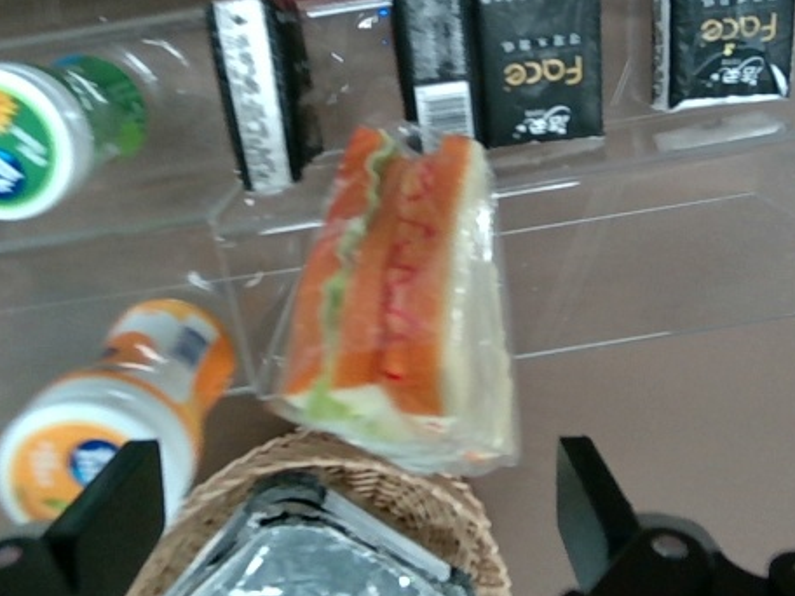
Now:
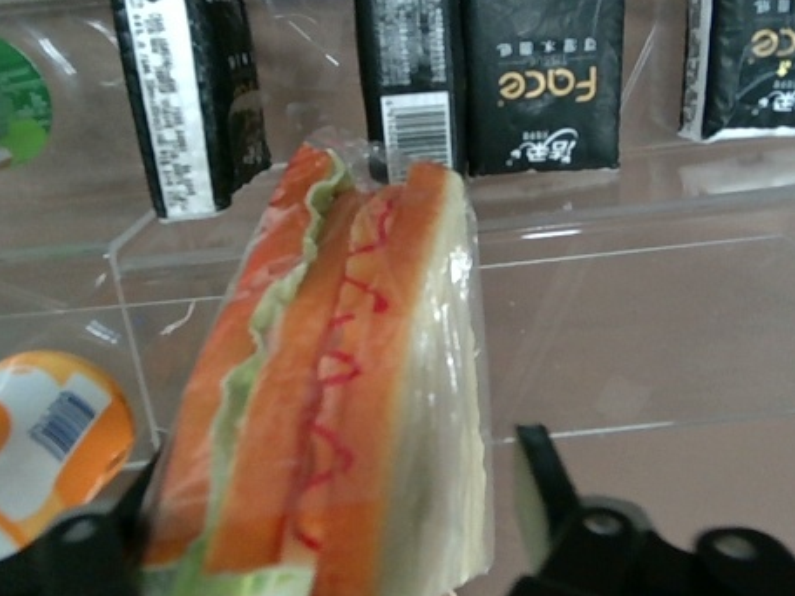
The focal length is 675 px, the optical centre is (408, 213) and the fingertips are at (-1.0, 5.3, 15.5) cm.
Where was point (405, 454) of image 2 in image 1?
[453, 325]
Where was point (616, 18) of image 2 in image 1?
[594, 17]
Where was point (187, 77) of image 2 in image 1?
[267, 81]
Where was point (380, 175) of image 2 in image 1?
[418, 147]
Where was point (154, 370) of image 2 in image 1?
[246, 312]
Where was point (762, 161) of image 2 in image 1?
[721, 125]
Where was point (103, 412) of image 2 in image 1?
[214, 343]
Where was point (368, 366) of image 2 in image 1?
[424, 270]
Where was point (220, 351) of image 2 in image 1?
[317, 270]
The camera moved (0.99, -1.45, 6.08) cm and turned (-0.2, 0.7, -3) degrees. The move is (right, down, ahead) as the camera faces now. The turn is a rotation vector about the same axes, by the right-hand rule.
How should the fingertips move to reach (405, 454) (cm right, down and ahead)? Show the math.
Match in image 1: (453, 325)
Lens distortion: small
Corrected for the turn = (453, 325) rotated by (0.2, -0.7, 3) degrees = (439, 324)
Disparity in y = 324 - 454 = -130 px
Pixels from centre = 324 - 213 = 111 px
Depth = (focal length × move down - pixels from centre × move ahead) / disparity = (675 × (-1.45) - 111 × 6.08) / (-130) = (-978.75 - 674.88) / (-130) = -1653.63 / (-130) = 12.7 cm
Right of the camera = (x - centre x) × depth / focal length = (405 - 408) × 12.7 / 675 = -0.1 cm
Down from the camera = (y - centre y) × depth / focal length = (454 - 213) × 12.7 / 675 = 4.5 cm
Offset = (right, down, depth) - fingertips = (-0.1, 4.5, 12.7) - (-1.0, 5.3, 15.5) = (0.9, -0.8, -2.8) cm
Would closing now pinch that exact spot? maybe
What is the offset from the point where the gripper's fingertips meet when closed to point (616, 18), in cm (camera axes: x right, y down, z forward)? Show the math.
Match in image 1: (594, 17)
Lens distortion: small
Corrected for the turn = (594, 17) rotated by (0.2, -0.7, 3) degrees = (595, 25)
Disparity in x = 595 - 616 = -21 px
Pixels from centre = 595 - 408 = 187 px
Depth = (focal length × move right - pixels from centre × move ahead) / disparity = (675 × 0.99 - 187 × 6.08) / (-21) = (668.25 - 1136.96) / (-21) = -468.71 / (-21) = 22.3 cm
Right of the camera = (x - centre x) × depth / focal length = (616 - 408) × 22.3 / 675 = 6.9 cm
Down from the camera = (y - centre y) × depth / focal length = (18 - 213) × 22.3 / 675 = -6.4 cm
Offset = (right, down, depth) - fingertips = (6.9, -6.4, 22.3) - (-1.0, 5.3, 15.5) = (7.9, -11.7, 6.8) cm
Would closing now pinch that exact spot? no
